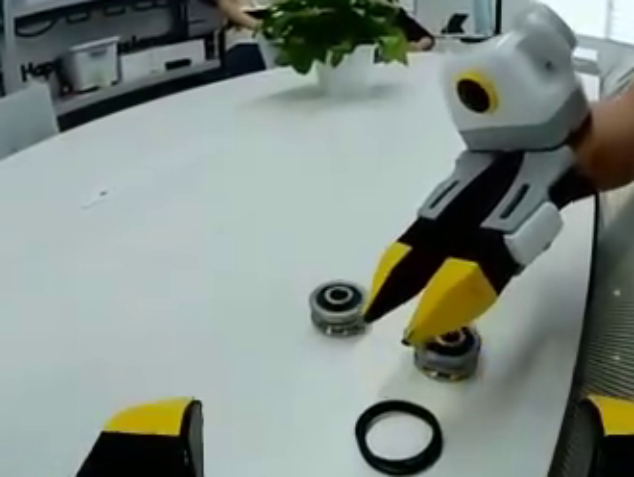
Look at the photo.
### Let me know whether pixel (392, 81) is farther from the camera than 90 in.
No

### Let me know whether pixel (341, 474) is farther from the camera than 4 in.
Yes

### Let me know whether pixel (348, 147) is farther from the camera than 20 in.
Yes

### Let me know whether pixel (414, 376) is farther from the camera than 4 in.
Yes

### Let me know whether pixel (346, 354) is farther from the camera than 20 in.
No

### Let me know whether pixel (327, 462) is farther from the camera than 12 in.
No

